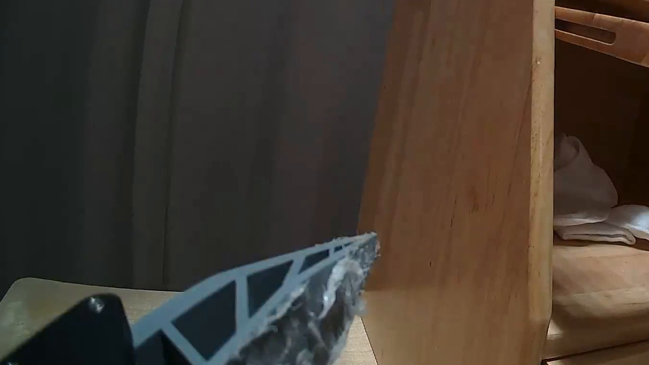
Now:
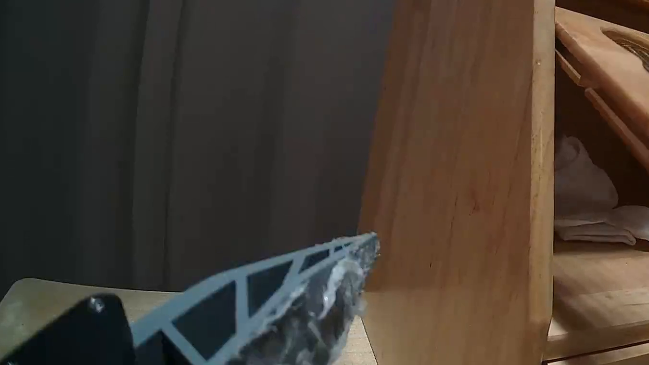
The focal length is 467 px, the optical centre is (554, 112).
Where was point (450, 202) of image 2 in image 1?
[449, 201]
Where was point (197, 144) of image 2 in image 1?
[197, 144]
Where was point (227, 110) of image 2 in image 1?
[227, 110]
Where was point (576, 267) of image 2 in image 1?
[575, 267]
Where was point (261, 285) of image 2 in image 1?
on the gripper
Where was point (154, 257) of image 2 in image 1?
[154, 257]
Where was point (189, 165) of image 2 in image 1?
[189, 165]
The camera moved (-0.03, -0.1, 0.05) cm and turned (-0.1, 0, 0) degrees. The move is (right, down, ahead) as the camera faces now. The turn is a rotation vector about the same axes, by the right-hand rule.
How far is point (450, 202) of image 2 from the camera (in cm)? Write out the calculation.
Same point in image 1: (449, 201)
Lens distortion: small
Without the rotation = (449, 201) rotated by (0.1, 0, 0) degrees = (449, 200)
Shift in y = 200 - 202 = -2 px, too small to triangulate
Estimated depth ≈ 30.6 cm
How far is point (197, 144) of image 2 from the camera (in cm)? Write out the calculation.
Same point in image 1: (197, 144)
Lens distortion: too large to triangulate
Estimated depth ≈ 82.3 cm
